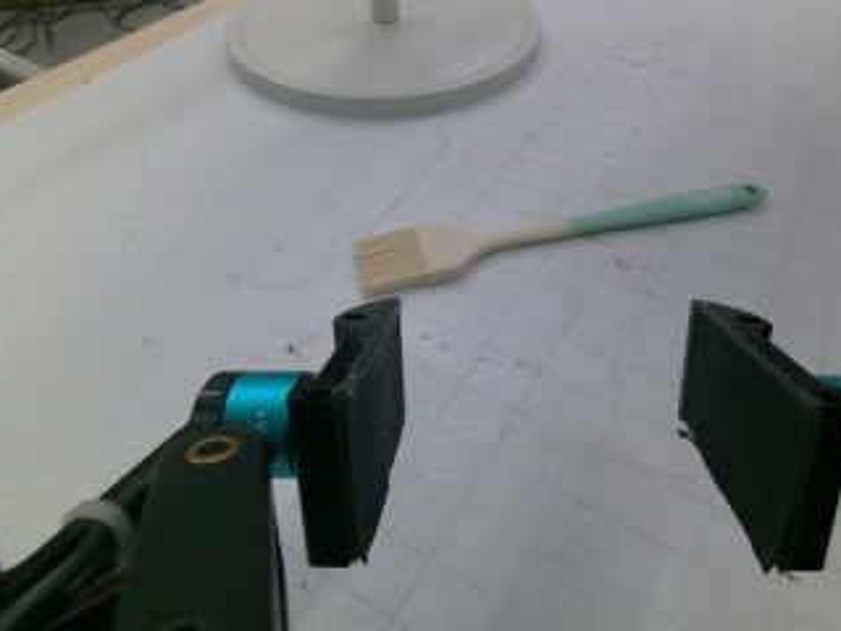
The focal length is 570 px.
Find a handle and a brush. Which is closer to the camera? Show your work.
Handle: pixel (718, 201), depth ≈ 27.7 cm
Brush: pixel (421, 256), depth ≈ 24.6 cm
Compare the depths: 24.6 < 27.7
Closer to the camera: brush
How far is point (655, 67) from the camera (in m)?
0.38
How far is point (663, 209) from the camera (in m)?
0.27
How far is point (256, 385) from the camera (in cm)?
8.3
